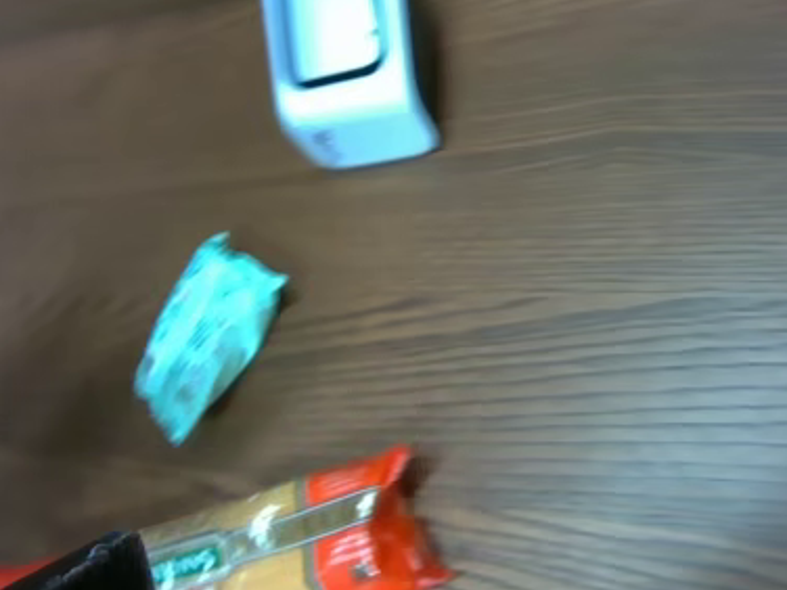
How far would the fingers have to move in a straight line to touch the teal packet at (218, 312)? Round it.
39 cm

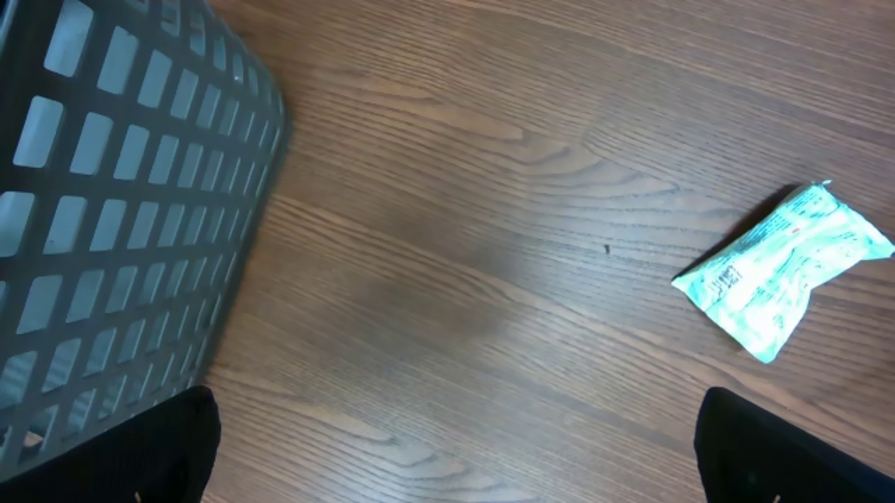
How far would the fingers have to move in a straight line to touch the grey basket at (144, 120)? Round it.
22 cm

